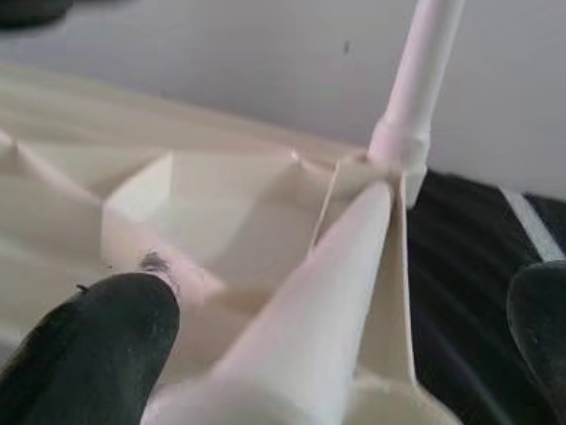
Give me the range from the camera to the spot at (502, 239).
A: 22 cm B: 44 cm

B

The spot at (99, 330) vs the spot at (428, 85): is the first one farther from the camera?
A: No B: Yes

A

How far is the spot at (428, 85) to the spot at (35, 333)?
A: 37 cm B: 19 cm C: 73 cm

A

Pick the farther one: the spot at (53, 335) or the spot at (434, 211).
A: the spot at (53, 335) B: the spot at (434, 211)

B

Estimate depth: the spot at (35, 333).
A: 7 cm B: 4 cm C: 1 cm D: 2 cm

A

